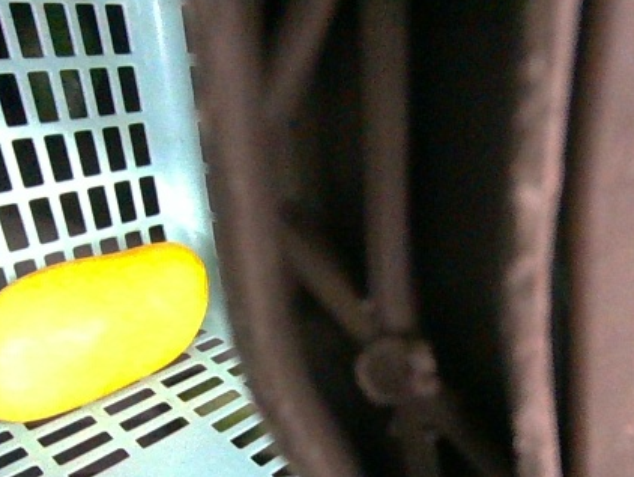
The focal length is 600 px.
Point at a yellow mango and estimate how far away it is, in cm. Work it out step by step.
Location: (81, 328)
Edge pixels: (62, 264), (105, 394)
Apparent size = √((105 − 62)² + (394 − 264)²) = 137 px
True size ≈ 6.1 cm
Depth = focal length × true size ÷ apparent size = 600 × 6.1 ÷ 137 = 26.7 cm
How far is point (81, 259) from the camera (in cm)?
28.0
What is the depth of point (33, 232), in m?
0.27
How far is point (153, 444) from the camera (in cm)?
26.1
